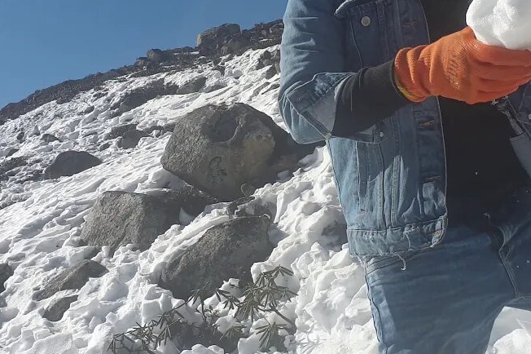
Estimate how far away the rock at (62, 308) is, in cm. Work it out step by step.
Edge pixels: (49, 321), (77, 294)
Real span ≈ 43.1 cm
Span in the image = √((77 − 49)² + (321 − 294)²) = 39 px
Focal length ≈ 500 px
Depth = focal length × real span / span in the image = 500 × 43.1 / 39 = 552.6 cm
